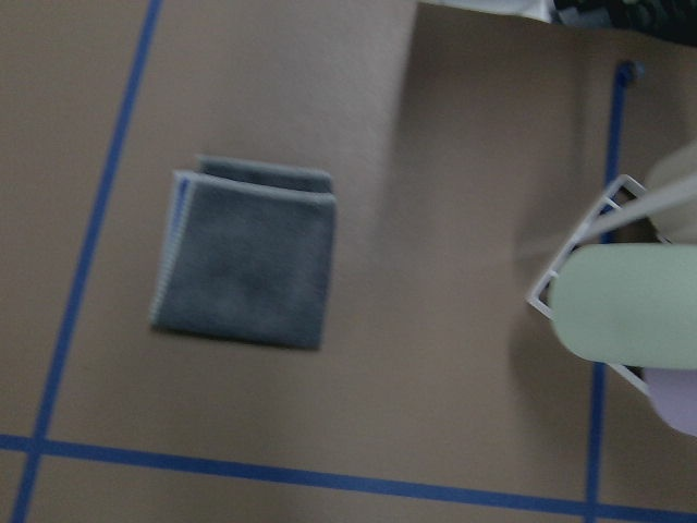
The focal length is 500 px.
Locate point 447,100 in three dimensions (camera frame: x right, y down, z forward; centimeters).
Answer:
(8.1, -13.3, 42.1)

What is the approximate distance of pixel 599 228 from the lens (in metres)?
0.379

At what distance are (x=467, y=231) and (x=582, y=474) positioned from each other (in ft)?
0.660

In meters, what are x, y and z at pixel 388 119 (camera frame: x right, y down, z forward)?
(0.032, -0.116, 0.414)

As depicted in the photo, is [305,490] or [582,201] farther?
[582,201]

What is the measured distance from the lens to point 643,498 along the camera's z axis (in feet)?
1.233

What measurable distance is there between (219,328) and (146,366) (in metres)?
0.059

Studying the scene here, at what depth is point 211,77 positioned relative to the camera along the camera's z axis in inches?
16.09

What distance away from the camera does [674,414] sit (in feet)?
1.043

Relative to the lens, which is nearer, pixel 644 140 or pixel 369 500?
pixel 369 500

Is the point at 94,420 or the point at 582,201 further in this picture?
the point at 582,201

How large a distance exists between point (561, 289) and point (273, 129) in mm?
246

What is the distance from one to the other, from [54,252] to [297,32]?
0.260 m

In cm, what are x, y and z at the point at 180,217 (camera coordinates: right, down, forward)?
(-12.7, -3.2, 37.7)

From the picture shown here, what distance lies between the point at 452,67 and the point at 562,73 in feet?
0.317

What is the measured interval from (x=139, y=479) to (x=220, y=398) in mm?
76

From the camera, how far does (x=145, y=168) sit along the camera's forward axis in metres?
0.391

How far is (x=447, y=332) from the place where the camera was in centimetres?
38.6

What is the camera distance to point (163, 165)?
392mm

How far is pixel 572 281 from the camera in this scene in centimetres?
31.6

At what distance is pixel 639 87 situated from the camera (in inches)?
17.22
